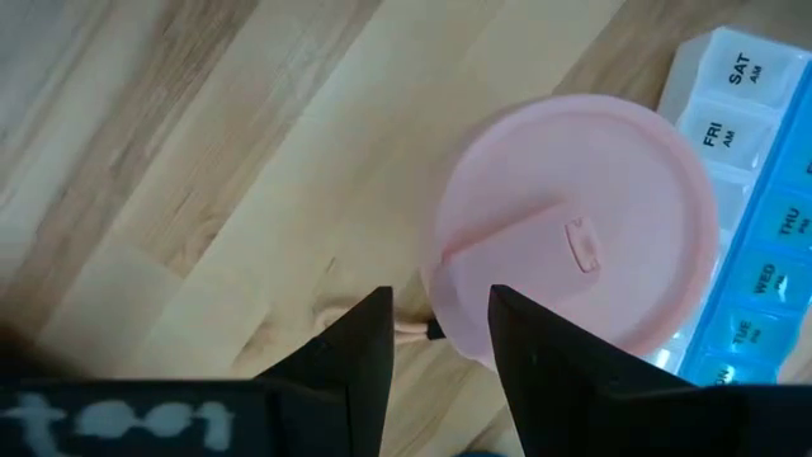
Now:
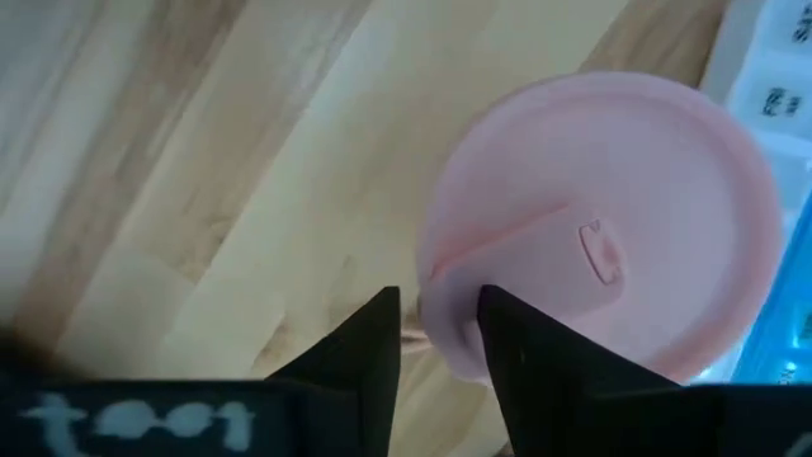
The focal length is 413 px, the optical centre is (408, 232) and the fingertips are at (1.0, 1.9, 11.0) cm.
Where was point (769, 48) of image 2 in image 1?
[709, 87]
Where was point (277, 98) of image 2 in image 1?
[272, 106]
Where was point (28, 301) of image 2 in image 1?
[13, 292]
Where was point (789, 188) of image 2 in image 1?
[726, 207]
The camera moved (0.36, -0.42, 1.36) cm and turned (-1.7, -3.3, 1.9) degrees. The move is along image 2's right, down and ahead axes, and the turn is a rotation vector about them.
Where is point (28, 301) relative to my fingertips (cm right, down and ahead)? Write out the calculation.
In image 1: (13, 292)
Lens distortion: small
Corrected for the turn = (13, 292) rotated by (1.7, 3.3, -1.9) degrees = (60, 289)
Disparity in x = 60 - 28 = 32 px
Pixels from centre = 60 - 408 = -348 px
Depth = (focal length * move right - pixels from centre * move ahead) / disparity = (413 * 0.36 - (-348) * 1.36) / 32 = (148.68 - (-473.28)) / 32 = 621.96 / 32 = 19.4 cm
Right of the camera ≈ -18.1 cm
Down from the camera ≈ 3.3 cm
Offset = (right, down, depth) - fingertips = (-18.1, 3.3, 19.4) - (1.0, 1.9, 11.0) = (-19.1, 1.4, 8.4) cm
Is that point where the fingertips would close? no
